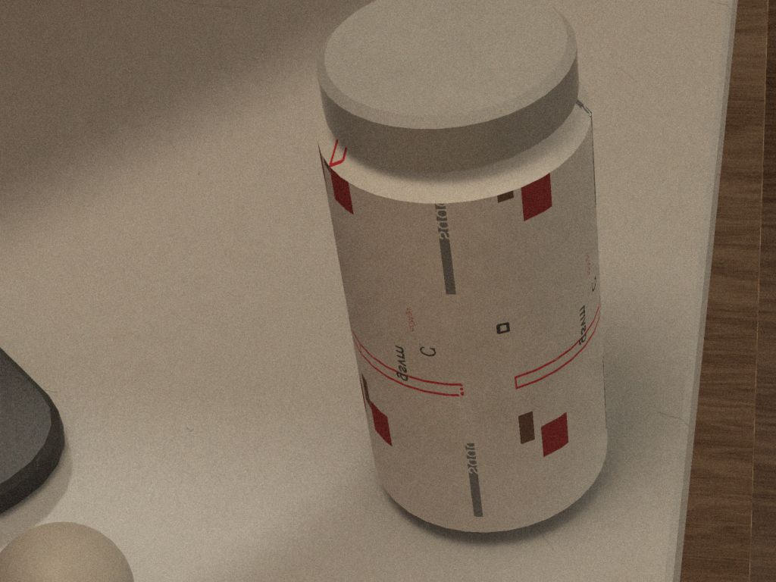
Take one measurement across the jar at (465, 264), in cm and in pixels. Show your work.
Physical size ≈ 6.1 cm
Opposite edges: (340, 270), (598, 258)
Apparent size = √((598 − 340)² + (270 − 258)²) = 258 px
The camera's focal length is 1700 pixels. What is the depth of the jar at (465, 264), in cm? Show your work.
Depth = focal length × physical size ÷ apparent size = 1700 × 6.1 ÷ 258 = 40.2 cm
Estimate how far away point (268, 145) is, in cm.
59.0
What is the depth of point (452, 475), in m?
0.425
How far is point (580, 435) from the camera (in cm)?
42.9
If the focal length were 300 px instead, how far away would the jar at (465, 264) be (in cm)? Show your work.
Depth = focal length × physical size ÷ apparent size = 300 × 6.1 ÷ 258 = 7.1 cm
